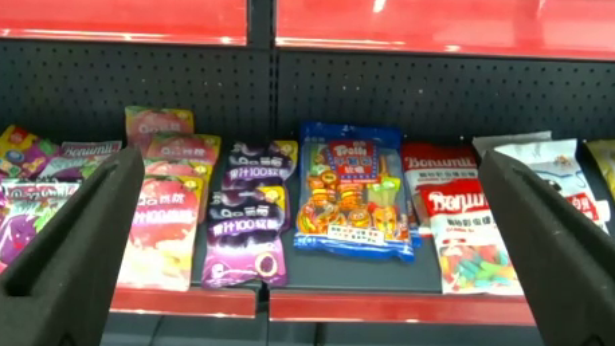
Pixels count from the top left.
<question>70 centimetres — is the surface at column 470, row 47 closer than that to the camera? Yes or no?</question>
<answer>Yes.</answer>
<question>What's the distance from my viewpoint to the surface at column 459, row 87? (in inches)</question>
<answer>28 inches.</answer>
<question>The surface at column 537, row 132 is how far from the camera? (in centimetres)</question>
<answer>76 centimetres.</answer>
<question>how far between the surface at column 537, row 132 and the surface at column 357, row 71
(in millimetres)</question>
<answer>331 millimetres.</answer>
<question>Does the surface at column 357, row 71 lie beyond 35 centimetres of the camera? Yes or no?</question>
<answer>Yes.</answer>
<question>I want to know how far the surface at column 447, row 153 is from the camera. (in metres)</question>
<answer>0.73 metres.</answer>
